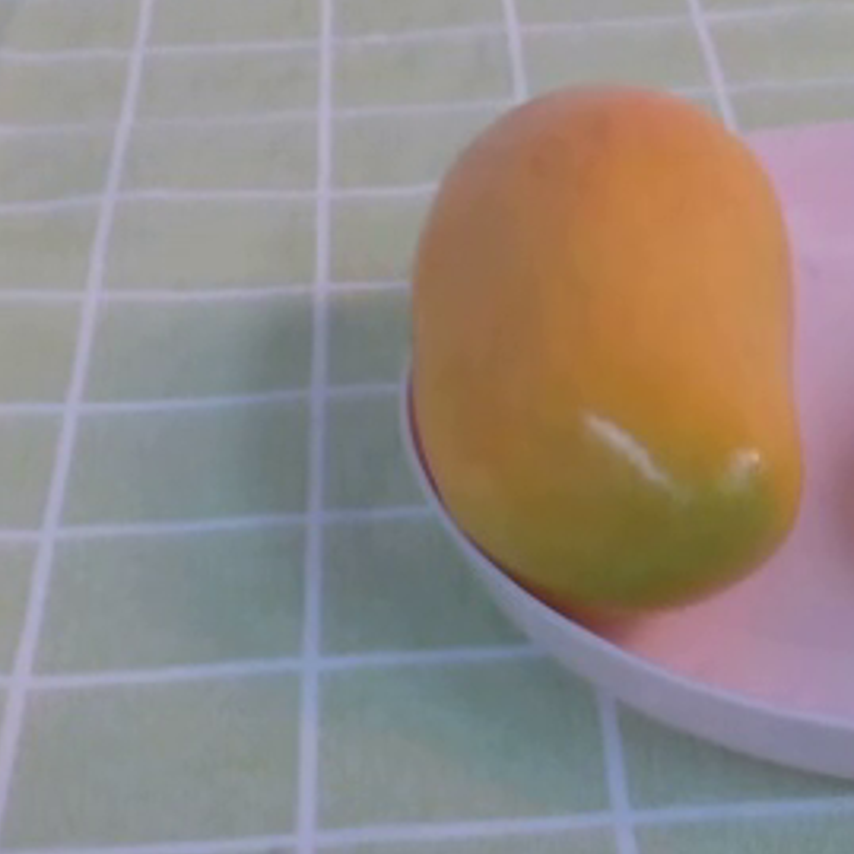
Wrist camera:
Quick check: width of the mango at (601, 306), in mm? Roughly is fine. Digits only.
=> 64
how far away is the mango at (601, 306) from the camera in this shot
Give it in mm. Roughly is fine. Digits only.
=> 290
